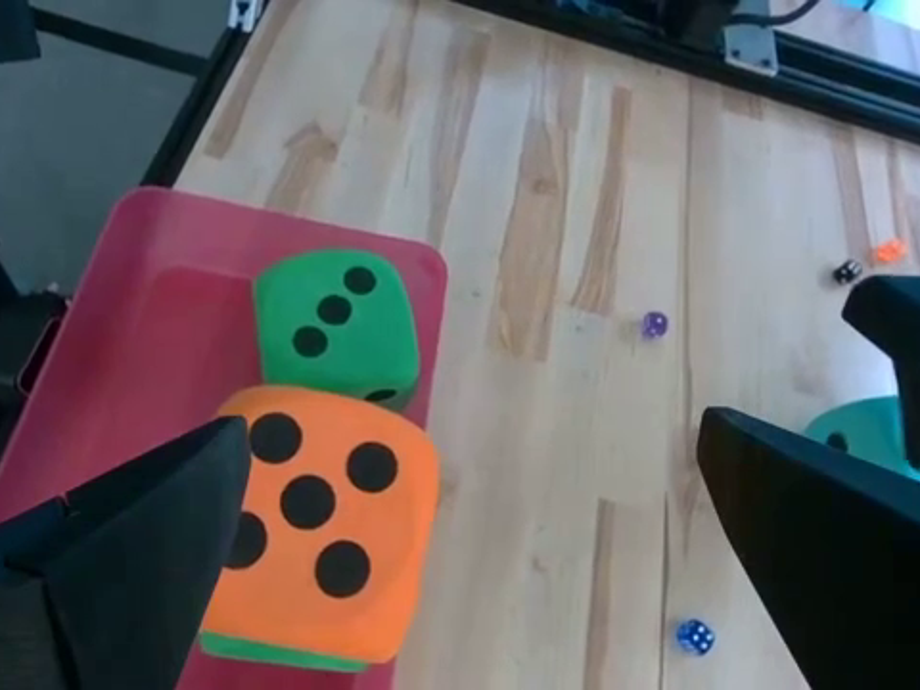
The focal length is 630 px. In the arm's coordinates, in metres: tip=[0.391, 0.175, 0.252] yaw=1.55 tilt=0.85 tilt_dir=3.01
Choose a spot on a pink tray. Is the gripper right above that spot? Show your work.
Pink tray: pixel (154, 355)
Where the gripper would land: (425, 548)
Offset right in the image ≈ -0.146 m
Offset up in the image ≈ 0.130 m
Image right, in the arm's axes = (cos(yaw), sin(yaw)) = (cos(1.55), sin(1.55)) = (0.021, 1.000)
Image up, in the arm's axes = (-sin(yaw), cos(yaw)) = (-1.000, 0.021)
Move = offset right × image right + offset up × image up = -0.146 × (0.021, 1.000) + 0.130 × (-1.000, 0.021) = (-0.133, -0.143) m
New position = tip + move = (0.391, 0.175) + (-0.133, -0.143) = (0.258, 0.032) m
Length of the move = √((-0.133)² + (-0.143)²) = 0.195 m
Lined up (within 0.02 m)? 0.195 ≥ 0.02, so no
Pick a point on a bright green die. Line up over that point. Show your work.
Bright green die: pixel (332, 307)
Where the gripper would land: (425, 548)
Offset right in the image ≈ -0.040 m
Offset up in the image ≈ 0.126 m
Image right, in the arm's axes = (cos(yaw), sin(yaw)) = (cos(1.55), sin(1.55)) = (0.021, 1.000)
Image up, in the arm's axes = (-sin(yaw), cos(yaw)) = (-1.000, 0.021)
Move = offset right × image right + offset up × image up = -0.040 × (0.021, 1.000) + 0.126 × (-1.000, 0.021) = (-0.127, -0.037) m
New position = tip + move = (0.391, 0.175) + (-0.127, -0.037) = (0.264, 0.138) m
Length of the move = √((-0.127)² + (-0.037)²) = 0.132 m
Lined up already (within 0.02 m)? 0.132 ≥ 0.02, so no
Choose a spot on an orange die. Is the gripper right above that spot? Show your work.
Orange die: pixel (315, 595)
Where the gripper would land: (425, 548)
Offset right in the image ≈ -0.033 m
Offset up in the image ≈ -0.015 m
Image right, in the arm's axes = (cos(yaw), sin(yaw)) = (cos(1.55), sin(1.55)) = (0.021, 1.000)
Image up, in the arm's axes = (-sin(yaw), cos(yaw)) = (-1.000, 0.021)
Move = offset right × image right + offset up × image up = -0.033 × (0.021, 1.000) + (-0.015) × (-1.000, 0.021) = (0.014, -0.033) m
New position = tip + move = (0.391, 0.175) + (0.014, -0.033) = (0.405, 0.142) m
Length of the move = √(0.014² + (-0.033)²) = 0.036 m
Lined up (within 0.02 m)? 0.036 ≥ 0.02, so no
